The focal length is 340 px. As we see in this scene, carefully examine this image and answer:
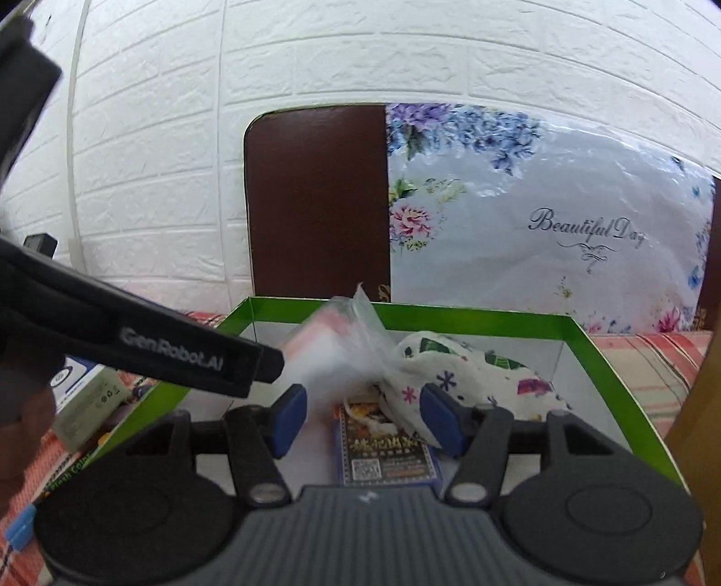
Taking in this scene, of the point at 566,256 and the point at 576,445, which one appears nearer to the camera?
the point at 576,445

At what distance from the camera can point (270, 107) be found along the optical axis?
1.150 feet

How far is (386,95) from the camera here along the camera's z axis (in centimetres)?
33.2

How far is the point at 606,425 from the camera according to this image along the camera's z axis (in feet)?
0.53

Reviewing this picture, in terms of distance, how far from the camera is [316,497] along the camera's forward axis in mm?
53

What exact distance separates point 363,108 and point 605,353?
37.3 cm

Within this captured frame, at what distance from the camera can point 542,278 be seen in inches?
13.90

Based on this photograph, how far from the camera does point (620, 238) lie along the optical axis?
0.32m

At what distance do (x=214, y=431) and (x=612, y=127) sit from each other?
0.48 m

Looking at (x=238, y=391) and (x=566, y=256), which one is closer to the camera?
(x=238, y=391)

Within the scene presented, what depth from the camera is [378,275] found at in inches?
15.00

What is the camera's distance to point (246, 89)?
34.5cm

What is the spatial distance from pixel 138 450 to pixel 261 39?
1.434 ft

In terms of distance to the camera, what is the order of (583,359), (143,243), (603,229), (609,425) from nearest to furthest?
(609,425) → (583,359) → (603,229) → (143,243)

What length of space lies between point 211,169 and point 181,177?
0.160 feet

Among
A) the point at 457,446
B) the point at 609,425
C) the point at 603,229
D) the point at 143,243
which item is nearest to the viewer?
the point at 457,446

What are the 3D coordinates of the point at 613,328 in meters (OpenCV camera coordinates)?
(0.332, 0.041, 0.357)

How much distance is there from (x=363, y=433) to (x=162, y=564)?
0.18 meters

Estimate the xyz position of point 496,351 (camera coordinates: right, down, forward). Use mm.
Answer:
(111, 47, 261)

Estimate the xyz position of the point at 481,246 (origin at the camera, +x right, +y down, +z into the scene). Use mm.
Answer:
(131, -51, 352)

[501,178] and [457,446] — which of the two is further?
[501,178]

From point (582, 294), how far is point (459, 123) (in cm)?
24.5

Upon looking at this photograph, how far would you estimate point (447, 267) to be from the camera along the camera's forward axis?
0.36 meters
